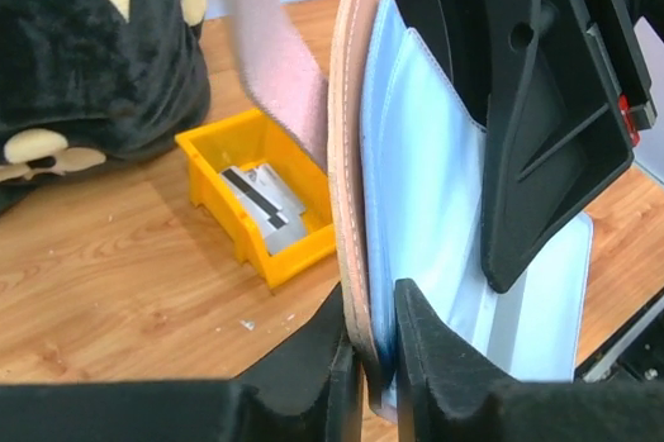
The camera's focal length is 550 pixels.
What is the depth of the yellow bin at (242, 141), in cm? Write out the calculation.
Physical size ≈ 18.8 cm
Edges: (207, 124), (317, 261)
Apparent size = √((317 - 207)² + (261 - 124)²) = 176 px
Distance = focal length · physical size / apparent size = 550 · 18.8 / 176 = 58.8 cm
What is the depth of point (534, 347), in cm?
17.8
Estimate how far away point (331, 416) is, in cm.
7.2
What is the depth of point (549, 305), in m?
0.186
